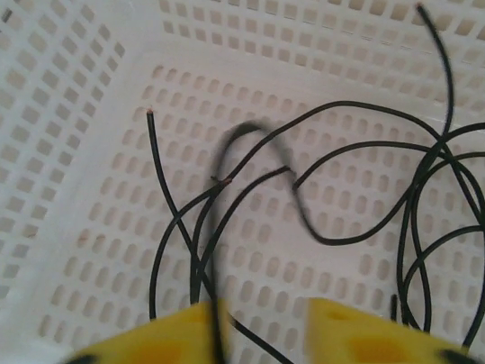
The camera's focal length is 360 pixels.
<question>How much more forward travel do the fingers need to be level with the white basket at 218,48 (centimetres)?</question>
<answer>16.1</answer>
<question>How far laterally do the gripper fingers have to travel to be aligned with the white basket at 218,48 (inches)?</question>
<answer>1.1 to the left</answer>
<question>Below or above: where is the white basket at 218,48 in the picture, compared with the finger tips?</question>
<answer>above</answer>
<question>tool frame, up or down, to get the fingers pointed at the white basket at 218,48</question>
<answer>up</answer>
